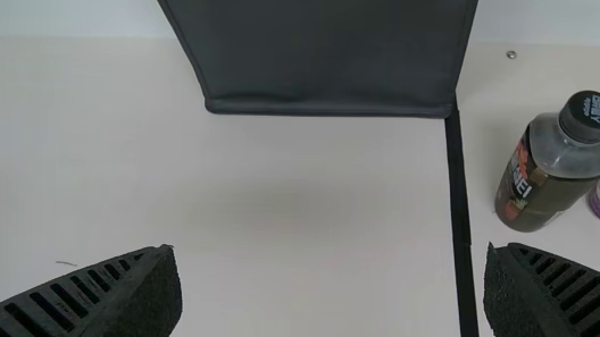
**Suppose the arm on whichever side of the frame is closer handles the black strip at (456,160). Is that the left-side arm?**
No

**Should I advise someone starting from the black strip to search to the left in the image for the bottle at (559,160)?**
No

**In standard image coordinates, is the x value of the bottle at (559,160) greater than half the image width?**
Yes

